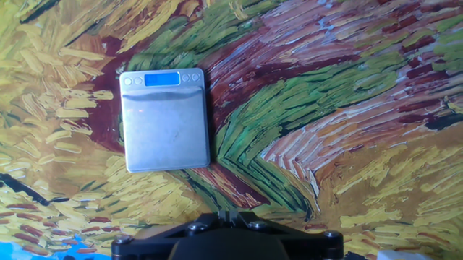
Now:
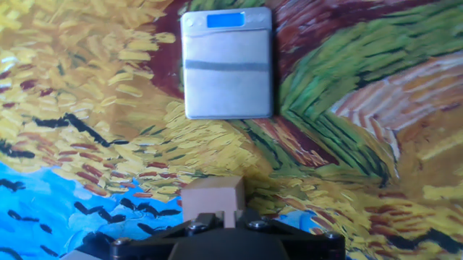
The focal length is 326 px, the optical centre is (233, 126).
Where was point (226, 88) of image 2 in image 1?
[166, 142]
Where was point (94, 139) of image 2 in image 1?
[32, 198]
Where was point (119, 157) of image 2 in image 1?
[60, 214]
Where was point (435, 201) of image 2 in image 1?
[350, 229]
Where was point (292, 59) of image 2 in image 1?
[225, 112]
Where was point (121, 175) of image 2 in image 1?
[62, 233]
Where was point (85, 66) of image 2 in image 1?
[19, 124]
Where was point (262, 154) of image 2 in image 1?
[203, 200]
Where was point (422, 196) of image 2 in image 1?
[340, 225]
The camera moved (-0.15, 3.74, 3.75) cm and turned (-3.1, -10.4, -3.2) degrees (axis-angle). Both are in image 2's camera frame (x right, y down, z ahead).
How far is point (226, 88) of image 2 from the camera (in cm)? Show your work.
In image 1: (166, 142)
Lens distortion: small
Without the rotation = (166, 142) rotated by (3.1, 10.4, 3.2) degrees = (226, 122)
Shift in y = 122 - 88 = 34 px
Pixels from centre = 122 - 126 = -4 px
Depth = (focal length * move down - pixels from centre * move ahead) / shift = (326 * 3.74 - (-4) * 3.75) / 34 = (1219.24 - (-15)) / 34 = 1234.24 / 34 = 36.3 cm
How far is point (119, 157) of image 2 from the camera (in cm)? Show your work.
In image 1: (60, 214)
Lens distortion: small
Without the rotation = (60, 214) rotated by (3.1, 10.4, 3.2) degrees = (128, 182)
Shift in y = 182 - 157 = 25 px
Pixels from centre = 182 - 126 = 56 px
Depth = (focal length * move down - pixels from centre * move ahead) / shift = (326 * 3.74 - 56 * 3.75) / 25 = (1219.24 - 210) / 25 = 1009.24 / 25 = 40.4 cm
